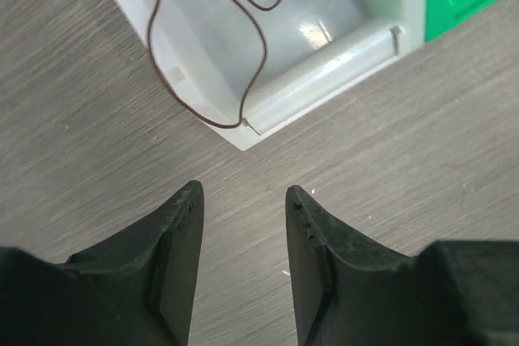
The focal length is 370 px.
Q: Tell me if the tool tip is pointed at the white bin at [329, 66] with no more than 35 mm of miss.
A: No.
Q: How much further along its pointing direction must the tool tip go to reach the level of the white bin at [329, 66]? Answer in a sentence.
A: The forward distance from the fingertips along the gripper's axis to the white bin at [329, 66] is 0.075 m.
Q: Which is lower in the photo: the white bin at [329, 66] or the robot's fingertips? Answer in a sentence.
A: The robot's fingertips are lower in the photo.
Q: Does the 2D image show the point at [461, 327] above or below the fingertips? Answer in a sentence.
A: In the 2D image, the point at [461, 327] is below the fingertips.
